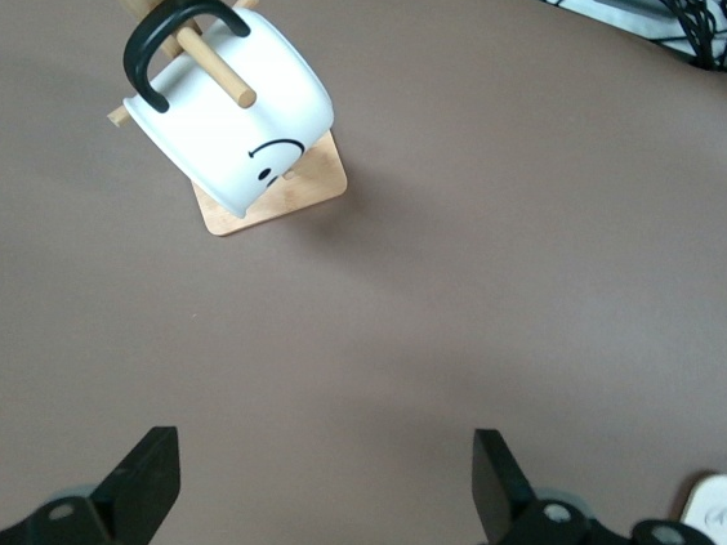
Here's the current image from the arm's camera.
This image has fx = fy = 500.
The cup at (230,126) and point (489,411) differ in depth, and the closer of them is the cup at (230,126).
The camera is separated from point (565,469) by 55 centimeters.
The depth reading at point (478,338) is 55 centimeters.
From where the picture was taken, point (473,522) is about 55 centimeters away.
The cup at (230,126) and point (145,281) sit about 34 centimeters from each other.
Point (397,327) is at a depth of 55 centimeters.
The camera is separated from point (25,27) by 55 centimeters.
